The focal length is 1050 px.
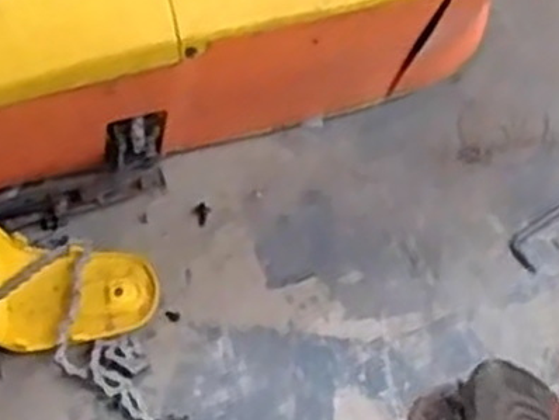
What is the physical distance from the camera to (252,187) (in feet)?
3.314

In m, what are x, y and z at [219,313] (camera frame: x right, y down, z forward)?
(-0.053, 0.093, 0.940)

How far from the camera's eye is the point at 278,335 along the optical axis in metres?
0.936

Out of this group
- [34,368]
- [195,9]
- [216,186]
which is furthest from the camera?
[216,186]

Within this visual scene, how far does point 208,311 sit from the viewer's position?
37.00 inches

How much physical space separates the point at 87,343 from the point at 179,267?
0.113 meters

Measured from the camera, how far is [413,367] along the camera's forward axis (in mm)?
928

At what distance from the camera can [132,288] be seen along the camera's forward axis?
0.932m

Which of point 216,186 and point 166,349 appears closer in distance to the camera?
point 166,349

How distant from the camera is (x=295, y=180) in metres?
1.022

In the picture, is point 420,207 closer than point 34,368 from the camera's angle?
No

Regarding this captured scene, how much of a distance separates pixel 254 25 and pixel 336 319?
288 mm

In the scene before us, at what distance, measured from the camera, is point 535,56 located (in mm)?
1141

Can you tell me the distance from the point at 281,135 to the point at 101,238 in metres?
0.209

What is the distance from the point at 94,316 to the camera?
2.982 ft

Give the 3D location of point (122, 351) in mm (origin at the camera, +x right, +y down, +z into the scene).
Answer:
(-134, 121, 899)

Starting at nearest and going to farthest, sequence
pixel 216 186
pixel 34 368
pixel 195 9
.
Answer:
pixel 195 9
pixel 34 368
pixel 216 186

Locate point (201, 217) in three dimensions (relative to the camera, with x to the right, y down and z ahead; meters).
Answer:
(-0.073, 0.007, 0.989)

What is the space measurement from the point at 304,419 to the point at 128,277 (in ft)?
0.659

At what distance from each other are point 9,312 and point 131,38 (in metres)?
0.276

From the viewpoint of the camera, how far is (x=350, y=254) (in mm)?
972

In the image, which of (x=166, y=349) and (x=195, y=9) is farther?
(x=166, y=349)

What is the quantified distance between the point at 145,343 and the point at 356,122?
33.2 cm
